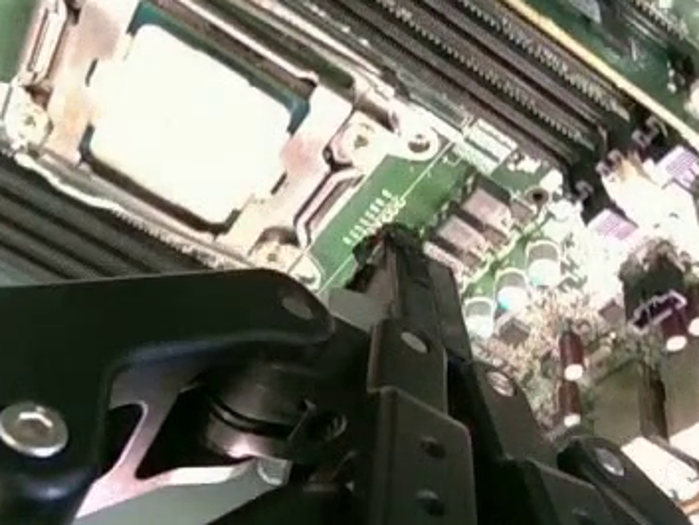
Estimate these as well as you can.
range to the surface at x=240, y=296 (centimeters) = 11.2
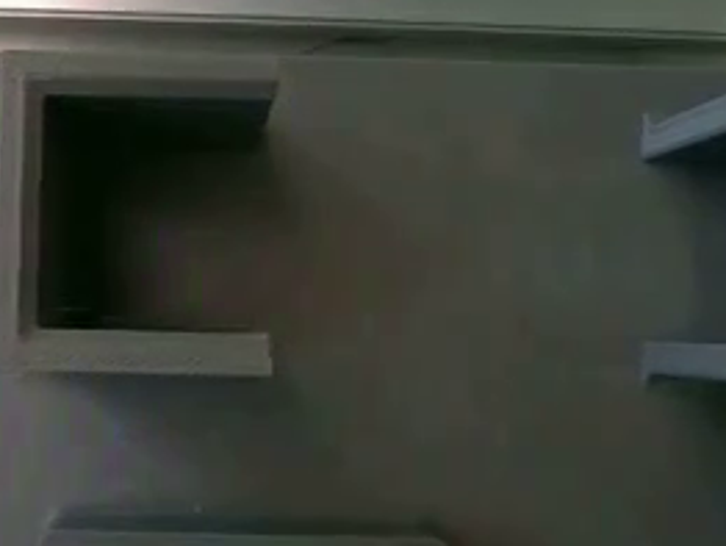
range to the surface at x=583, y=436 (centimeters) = 17.6
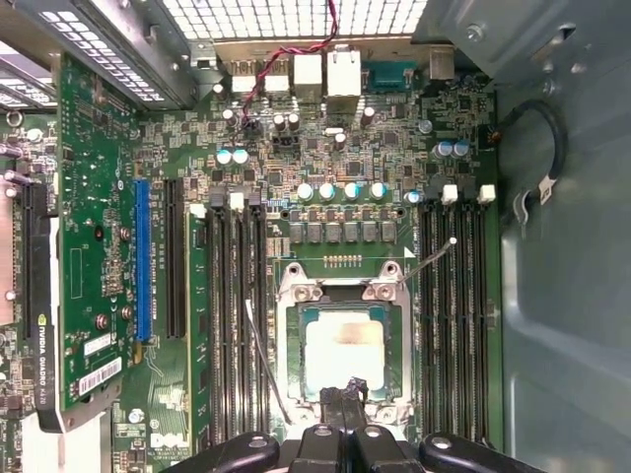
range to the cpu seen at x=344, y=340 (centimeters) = 21.6
